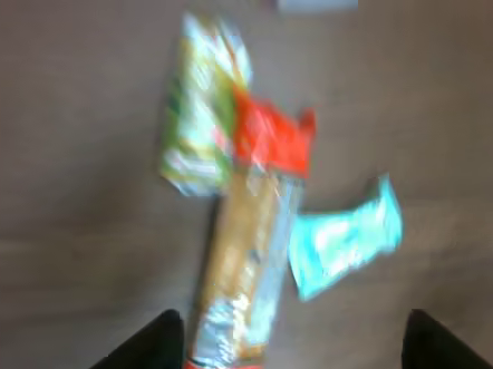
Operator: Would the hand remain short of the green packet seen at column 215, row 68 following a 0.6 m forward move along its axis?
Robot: no
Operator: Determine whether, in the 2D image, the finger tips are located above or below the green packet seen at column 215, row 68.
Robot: below
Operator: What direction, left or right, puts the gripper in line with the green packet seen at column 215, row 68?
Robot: left
